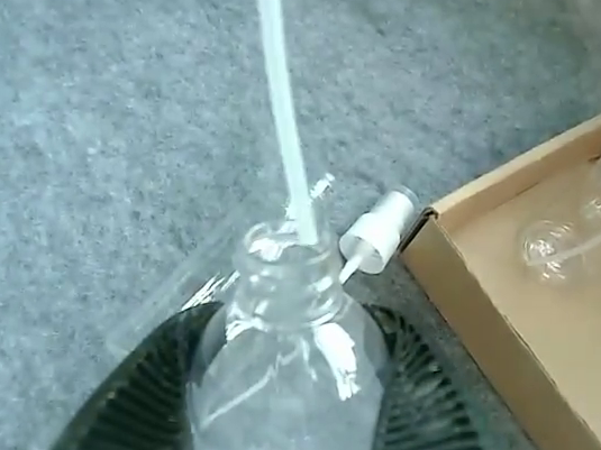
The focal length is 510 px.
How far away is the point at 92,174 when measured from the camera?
23.2cm

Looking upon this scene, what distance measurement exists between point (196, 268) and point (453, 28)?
0.231 m

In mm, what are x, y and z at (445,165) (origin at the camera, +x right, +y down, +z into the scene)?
(78, -32, 269)

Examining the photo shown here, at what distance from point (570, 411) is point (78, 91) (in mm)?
254

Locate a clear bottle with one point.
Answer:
(282, 318)

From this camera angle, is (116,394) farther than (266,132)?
No

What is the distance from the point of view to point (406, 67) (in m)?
0.300

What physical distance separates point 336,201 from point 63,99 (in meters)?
0.142

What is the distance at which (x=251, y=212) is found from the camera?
236 mm

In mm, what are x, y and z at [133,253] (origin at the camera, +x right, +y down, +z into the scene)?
(-71, 12, 217)

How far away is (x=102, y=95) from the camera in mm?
254

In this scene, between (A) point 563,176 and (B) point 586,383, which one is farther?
(A) point 563,176

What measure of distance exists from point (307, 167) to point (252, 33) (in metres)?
0.096

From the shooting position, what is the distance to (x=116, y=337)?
200 mm

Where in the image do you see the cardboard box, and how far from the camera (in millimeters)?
(479, 283), 191 millimeters

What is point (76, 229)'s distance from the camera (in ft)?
0.716

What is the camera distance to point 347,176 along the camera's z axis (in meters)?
0.255

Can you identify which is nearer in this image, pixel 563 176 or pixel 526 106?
pixel 563 176

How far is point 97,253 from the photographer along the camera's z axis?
0.705ft
